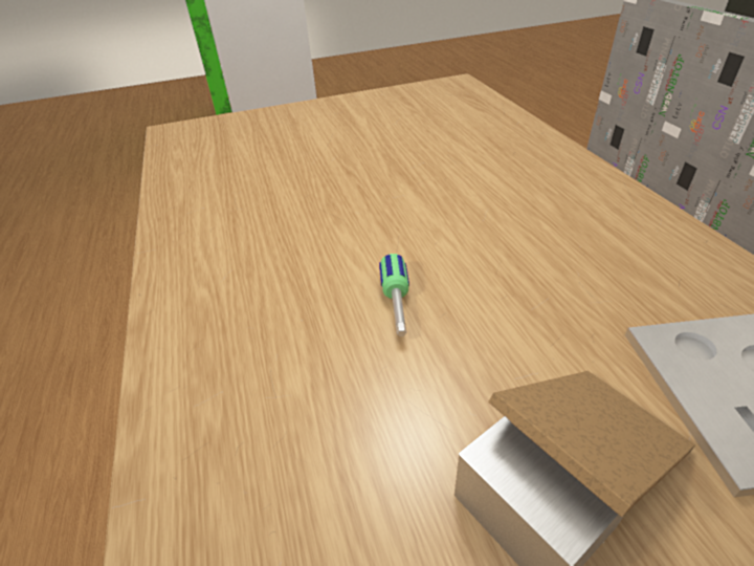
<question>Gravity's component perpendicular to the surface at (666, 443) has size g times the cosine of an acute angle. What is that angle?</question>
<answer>About 32°</answer>
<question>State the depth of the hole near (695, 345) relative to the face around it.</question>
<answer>About 0.6 centimeters</answer>
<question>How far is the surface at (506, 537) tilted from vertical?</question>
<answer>About 0°</answer>
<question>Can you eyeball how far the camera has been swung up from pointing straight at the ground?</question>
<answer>About 49°</answer>
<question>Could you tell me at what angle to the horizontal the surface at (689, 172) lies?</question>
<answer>About 90°</answer>
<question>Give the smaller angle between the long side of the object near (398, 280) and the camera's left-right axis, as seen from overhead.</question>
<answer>About 87°</answer>
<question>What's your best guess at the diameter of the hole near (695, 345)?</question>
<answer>About 3.1 centimeters</answer>
